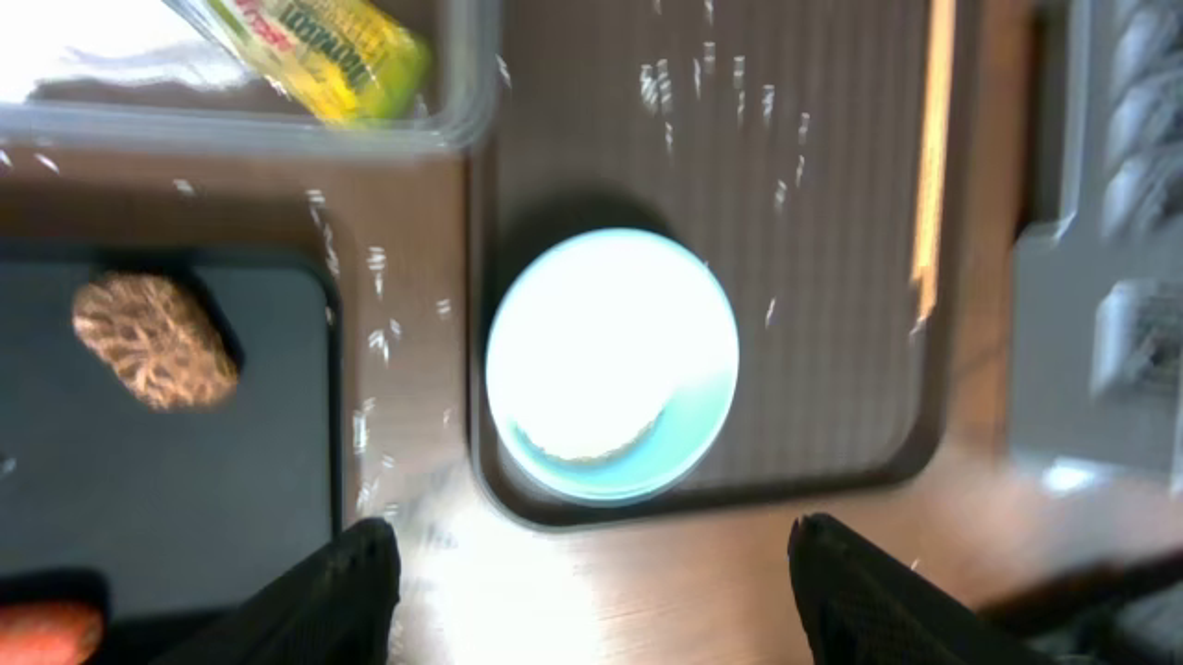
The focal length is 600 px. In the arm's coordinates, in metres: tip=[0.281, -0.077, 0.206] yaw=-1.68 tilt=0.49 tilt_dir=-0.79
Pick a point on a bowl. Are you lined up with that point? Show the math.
Bowl: at (610, 364)
Spot straight below the gripper: (455, 365)
Offset right in the picture: about 0.076 m
Offset up in the picture: about 0.000 m
Picture right, in the arm's axes = (cos(yaw), sin(yaw)) = (cos(-1.68), sin(-1.68)) = (-0.109, -0.994)
Picture up, in the arm's axes = (-sin(yaw), cos(yaw)) = (0.994, -0.109)
Move = offset right * picture right + offset up * picture up = 0.076 * (-0.109, -0.994) + 0.000 * (0.994, -0.109) = (-0.008, -0.076) m
New position = tip + move = (0.281, -0.077) + (-0.008, -0.076) = (0.273, -0.153) m
Distance to move = sqrt((-0.008)^2 + (-0.076)^2) = 0.076 m
Lined up (within 0.02 m)? 0.076 >= 0.02, so no
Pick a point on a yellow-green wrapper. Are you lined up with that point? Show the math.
Yellow-green wrapper: at (324, 56)
Spot straight below the gripper: (455, 365)
Offset right in the picture: about -0.055 m
Offset up in the picture: about 0.137 m
Picture right, in the arm's axes = (cos(yaw), sin(yaw)) = (cos(-1.68), sin(-1.68)) = (-0.109, -0.994)
Picture up, in the arm's axes = (-sin(yaw), cos(yaw)) = (0.994, -0.109)
Move = offset right * picture right + offset up * picture up = -0.055 * (-0.109, -0.994) + 0.137 * (0.994, -0.109) = (0.142, 0.040) m
New position = tip + move = (0.281, -0.077) + (0.142, 0.040) = (0.423, -0.037) m
Distance to move = sqrt(0.142^2 + 0.040^2) = 0.148 m
Lined up (within 0.02 m)? 0.148 >= 0.02, so no
